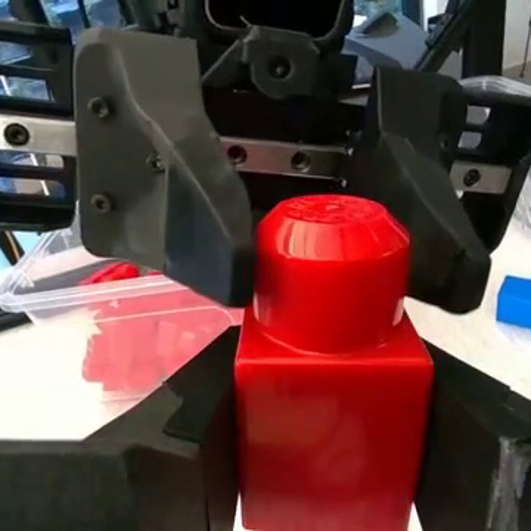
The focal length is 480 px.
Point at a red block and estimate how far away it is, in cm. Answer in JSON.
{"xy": [334, 370], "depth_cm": 7.6}
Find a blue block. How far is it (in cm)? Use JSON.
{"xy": [530, 307], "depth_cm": 41.2}
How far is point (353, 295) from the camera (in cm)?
7.4
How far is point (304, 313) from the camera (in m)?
0.08
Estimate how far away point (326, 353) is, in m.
0.08
